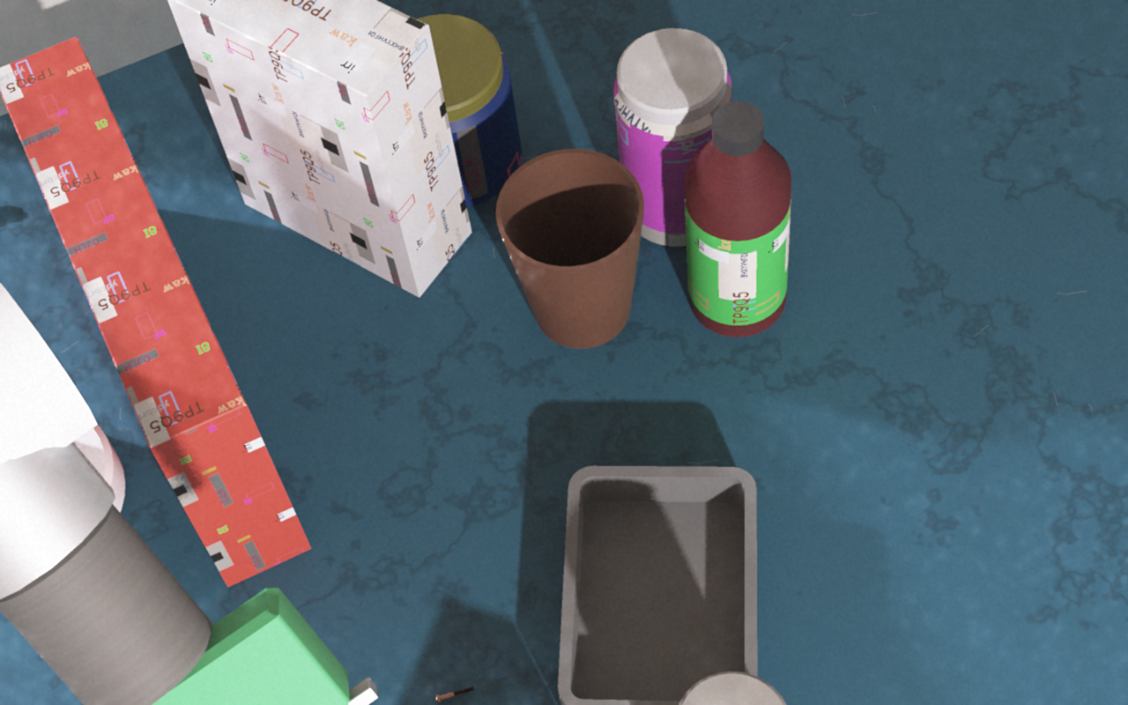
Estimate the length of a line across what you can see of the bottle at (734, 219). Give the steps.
Physical size ≈ 6.3 cm
Edges: (686, 219), (790, 219)
Size in pixels = 790 - 686 = 104 px
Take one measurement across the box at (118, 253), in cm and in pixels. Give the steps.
Physical size ≈ 34.6 cm
Edges: (28, 56), (264, 570)
Size in pixels = sqrt((264 - 28)^2 + (570 - 56)^2) = 566 px
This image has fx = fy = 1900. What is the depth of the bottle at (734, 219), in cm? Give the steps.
Distance = focal length * physical size / size in pixels = 1900 * 6.3 / 104 = 115.1 cm
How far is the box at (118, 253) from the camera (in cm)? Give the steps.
Distance = focal length * physical size / size in pixels = 1900 * 34.6 / 566 = 116.1 cm
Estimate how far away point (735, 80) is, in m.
1.347
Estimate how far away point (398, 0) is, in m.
1.410
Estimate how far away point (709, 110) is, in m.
1.164
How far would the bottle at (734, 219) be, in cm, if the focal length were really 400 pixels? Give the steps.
Distance = focal length * physical size / size in pixels = 400 * 6.3 / 104 = 24.2 cm
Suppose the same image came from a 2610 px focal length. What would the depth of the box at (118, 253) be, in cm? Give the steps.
Distance = focal length * physical size / size in pixels = 2610 * 34.6 / 566 = 159.6 cm
